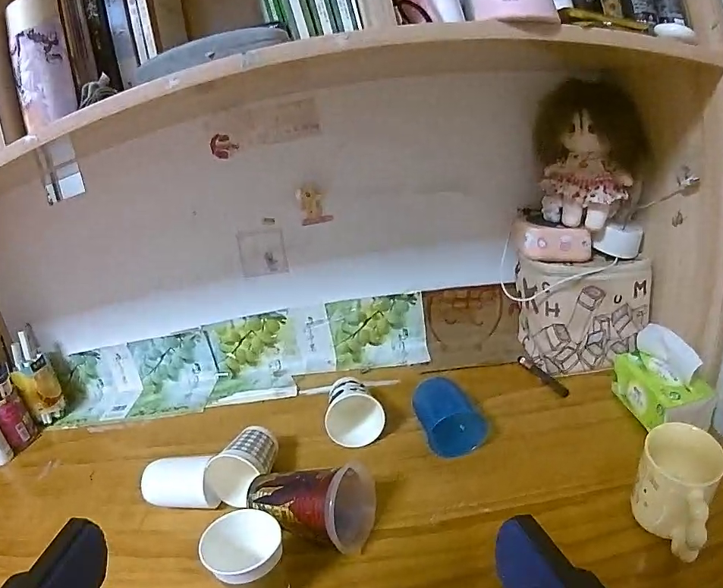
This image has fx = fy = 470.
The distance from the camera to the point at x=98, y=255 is 70 cm.
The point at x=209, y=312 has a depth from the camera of 75 cm.
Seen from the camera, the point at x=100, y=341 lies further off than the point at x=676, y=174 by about 25 cm.
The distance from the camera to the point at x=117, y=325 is 75 cm.
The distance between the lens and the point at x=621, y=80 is 57 cm.
